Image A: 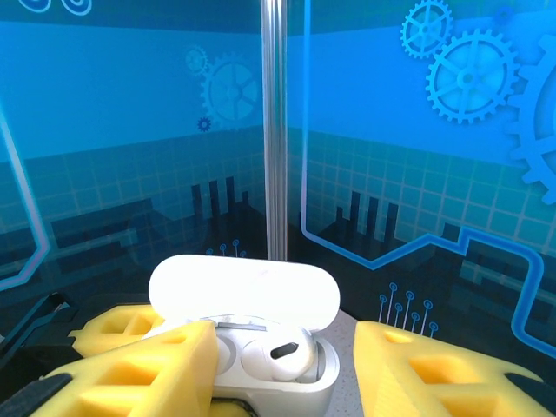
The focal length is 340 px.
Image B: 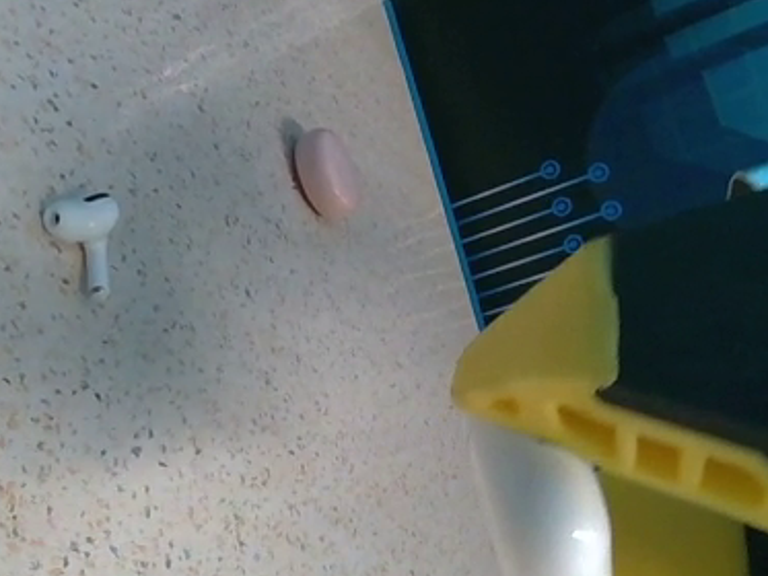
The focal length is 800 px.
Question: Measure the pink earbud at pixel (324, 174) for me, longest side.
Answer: About 0.05 m.

